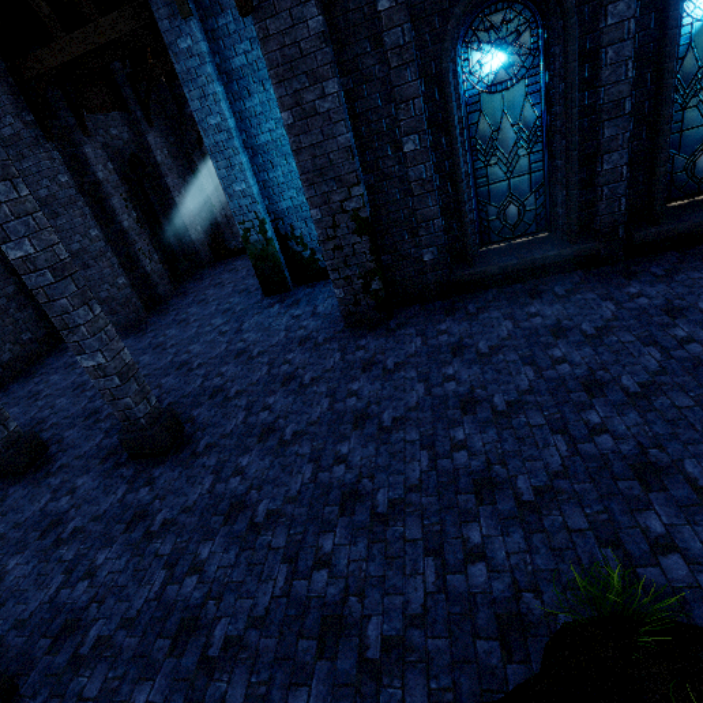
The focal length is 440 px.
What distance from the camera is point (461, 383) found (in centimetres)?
640

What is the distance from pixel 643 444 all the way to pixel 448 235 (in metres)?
5.12

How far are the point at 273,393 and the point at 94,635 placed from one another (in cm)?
427

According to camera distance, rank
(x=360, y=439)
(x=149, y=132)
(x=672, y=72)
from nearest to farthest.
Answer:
(x=360, y=439) < (x=672, y=72) < (x=149, y=132)

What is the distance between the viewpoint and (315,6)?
21.8 feet

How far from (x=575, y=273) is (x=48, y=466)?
10.3 meters

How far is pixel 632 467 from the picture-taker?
441 cm

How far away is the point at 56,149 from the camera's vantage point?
12.2 meters

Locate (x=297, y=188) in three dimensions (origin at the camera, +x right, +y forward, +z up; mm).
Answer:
(-1387, 11258, 4047)

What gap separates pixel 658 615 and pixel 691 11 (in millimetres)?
8293

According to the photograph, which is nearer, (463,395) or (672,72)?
(463,395)

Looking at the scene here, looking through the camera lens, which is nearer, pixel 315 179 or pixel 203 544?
pixel 203 544

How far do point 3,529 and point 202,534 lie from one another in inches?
145

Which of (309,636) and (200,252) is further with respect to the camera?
(200,252)

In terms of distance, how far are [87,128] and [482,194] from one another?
11.7 meters

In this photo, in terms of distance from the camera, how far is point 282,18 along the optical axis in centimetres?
673

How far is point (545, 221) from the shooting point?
860 cm

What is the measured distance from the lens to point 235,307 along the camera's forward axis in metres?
12.5

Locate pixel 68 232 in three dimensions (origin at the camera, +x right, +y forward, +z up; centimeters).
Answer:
(-796, 1209, 331)

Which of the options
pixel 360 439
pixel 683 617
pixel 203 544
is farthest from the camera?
pixel 360 439

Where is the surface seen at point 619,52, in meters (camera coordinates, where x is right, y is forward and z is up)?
(3.88, 6.97, 4.32)

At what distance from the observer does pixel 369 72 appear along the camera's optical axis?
24.3 ft

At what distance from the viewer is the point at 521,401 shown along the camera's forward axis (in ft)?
18.8
